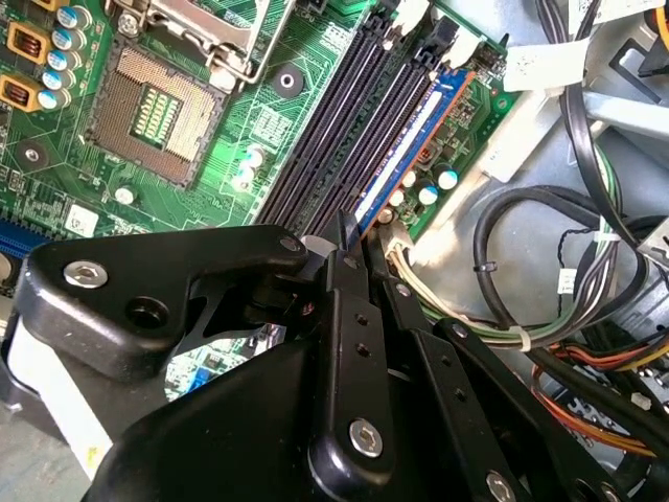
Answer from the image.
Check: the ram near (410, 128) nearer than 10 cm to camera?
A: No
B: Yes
A
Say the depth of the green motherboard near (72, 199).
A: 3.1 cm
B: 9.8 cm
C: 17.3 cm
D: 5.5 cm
C
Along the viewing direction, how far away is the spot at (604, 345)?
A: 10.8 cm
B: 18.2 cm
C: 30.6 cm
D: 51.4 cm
B
